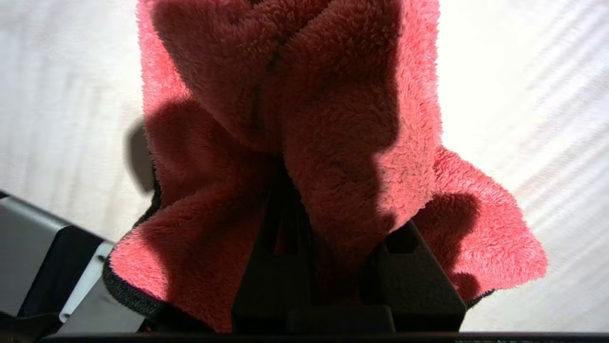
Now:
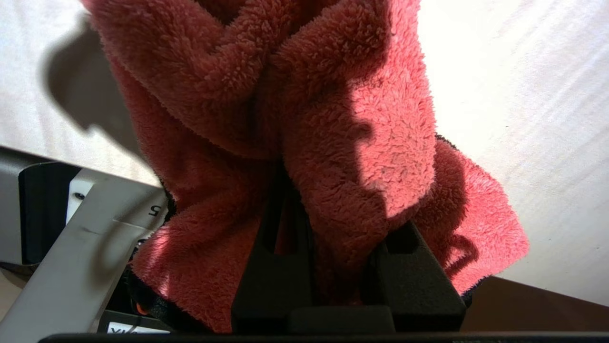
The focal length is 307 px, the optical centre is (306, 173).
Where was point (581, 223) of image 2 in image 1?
out of view
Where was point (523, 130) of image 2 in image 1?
[534, 293]
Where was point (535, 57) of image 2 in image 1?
[548, 241]
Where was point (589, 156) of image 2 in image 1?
[592, 325]
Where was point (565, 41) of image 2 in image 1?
[571, 234]
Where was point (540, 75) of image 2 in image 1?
[551, 254]
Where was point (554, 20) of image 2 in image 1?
[563, 219]
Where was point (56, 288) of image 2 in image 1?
out of view
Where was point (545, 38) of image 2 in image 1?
[555, 229]
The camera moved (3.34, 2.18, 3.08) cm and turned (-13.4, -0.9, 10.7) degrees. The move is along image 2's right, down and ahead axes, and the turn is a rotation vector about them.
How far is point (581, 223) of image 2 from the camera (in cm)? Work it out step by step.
Same point in image 1: out of view, so can't triangulate
Depth ≈ 18.4 cm
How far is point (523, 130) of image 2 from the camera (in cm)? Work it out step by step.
Same point in image 1: (534, 293)
Lens distortion: small
With the camera's turn undone = (534, 293) rotated by (13.4, 0.9, -10.7) degrees = (542, 175)
Disparity in y = 175 - 130 = 45 px
Pixels from centre = 175 - 173 = 2 px
Depth = (focal length * move down - pixels from centre * move ahead) / disparity = (307 * 2.18 - 2 * 3.08) / 45 = (669.26 - 6.16) / 45 = 663.1 / 45 = 14.7 cm
